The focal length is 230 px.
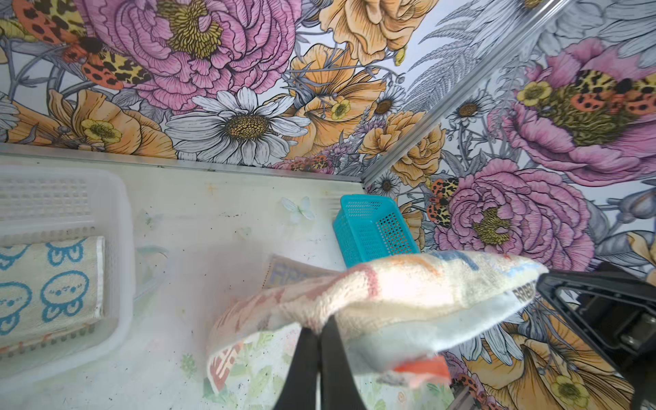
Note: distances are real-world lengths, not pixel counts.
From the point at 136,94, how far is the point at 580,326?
681 mm

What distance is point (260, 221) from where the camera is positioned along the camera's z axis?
61.1 cm

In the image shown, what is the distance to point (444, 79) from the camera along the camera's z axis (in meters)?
0.678

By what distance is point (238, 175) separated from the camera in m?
0.650

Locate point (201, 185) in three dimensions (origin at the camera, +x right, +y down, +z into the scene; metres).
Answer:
(-0.295, -0.028, 0.572)

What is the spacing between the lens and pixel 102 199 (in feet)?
1.273

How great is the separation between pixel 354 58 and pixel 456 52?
0.996 feet

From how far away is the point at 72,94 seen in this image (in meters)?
0.402

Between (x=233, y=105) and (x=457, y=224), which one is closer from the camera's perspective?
(x=233, y=105)

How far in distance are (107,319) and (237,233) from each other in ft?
0.851

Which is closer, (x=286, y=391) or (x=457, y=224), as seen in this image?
(x=286, y=391)

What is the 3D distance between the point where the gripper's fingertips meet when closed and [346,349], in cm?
1.4

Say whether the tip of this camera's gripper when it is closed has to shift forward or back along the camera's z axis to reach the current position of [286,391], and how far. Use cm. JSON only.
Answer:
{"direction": "back", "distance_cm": 3.4}

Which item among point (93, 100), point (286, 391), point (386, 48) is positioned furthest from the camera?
point (386, 48)

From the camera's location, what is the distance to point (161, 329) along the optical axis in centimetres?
39.8

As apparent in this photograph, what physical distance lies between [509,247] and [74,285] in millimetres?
928

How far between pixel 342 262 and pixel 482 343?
466mm

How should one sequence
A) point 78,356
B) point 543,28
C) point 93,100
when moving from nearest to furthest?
point 78,356
point 93,100
point 543,28

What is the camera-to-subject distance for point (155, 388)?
1.180 feet

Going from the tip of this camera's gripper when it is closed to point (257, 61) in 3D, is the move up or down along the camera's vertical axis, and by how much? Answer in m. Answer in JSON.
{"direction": "up", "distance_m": 0.305}

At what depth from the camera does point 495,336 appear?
0.652 m

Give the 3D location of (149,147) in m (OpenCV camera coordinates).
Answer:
(-0.400, -0.109, 0.540)

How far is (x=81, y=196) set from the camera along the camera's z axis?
382mm

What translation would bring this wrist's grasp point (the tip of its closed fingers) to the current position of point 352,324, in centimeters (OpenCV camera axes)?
(1.4, -0.2, 0.1)

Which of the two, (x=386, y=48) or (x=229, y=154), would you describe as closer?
(x=386, y=48)

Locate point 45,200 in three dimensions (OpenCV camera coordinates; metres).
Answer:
(-0.431, 0.004, 0.362)

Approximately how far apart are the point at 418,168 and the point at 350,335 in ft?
2.747
